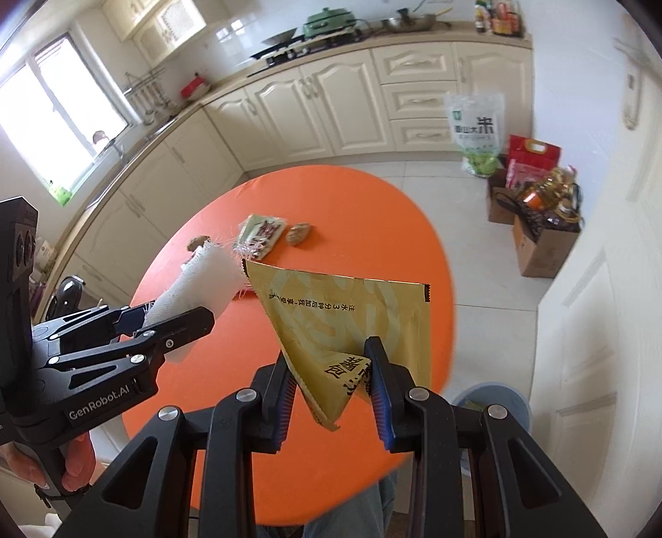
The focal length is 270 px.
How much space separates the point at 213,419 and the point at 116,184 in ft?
6.294

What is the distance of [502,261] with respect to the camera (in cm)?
102.3

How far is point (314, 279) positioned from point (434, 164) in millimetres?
1682

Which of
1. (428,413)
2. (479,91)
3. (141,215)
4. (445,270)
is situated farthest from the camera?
(141,215)

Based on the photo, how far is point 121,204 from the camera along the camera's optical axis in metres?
1.316

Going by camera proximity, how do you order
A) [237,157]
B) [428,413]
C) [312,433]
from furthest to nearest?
[237,157] → [312,433] → [428,413]

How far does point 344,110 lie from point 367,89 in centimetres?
23.1

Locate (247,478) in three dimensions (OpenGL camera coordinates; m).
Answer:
(-0.020, -0.051, -0.047)

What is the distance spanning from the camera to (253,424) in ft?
0.220

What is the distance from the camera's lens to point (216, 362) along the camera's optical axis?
296 mm

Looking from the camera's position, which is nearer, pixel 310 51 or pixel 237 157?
pixel 310 51

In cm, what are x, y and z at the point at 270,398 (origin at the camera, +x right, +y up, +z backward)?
(-1.9, -4.1, -7.5)

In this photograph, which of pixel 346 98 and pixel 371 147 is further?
pixel 371 147

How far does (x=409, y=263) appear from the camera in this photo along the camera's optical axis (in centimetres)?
28.8

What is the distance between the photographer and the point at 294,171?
0.482 m

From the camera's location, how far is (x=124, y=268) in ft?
4.560

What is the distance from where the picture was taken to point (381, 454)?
7.27 inches

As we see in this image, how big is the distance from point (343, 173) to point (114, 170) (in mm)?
2234

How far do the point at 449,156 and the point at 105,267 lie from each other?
2.303 meters

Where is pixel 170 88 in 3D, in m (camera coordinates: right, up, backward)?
(-1.555, 1.781, -1.791)

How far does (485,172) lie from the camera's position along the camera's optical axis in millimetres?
1222

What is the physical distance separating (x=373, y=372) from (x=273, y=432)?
4.4 cm

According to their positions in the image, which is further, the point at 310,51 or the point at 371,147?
the point at 371,147
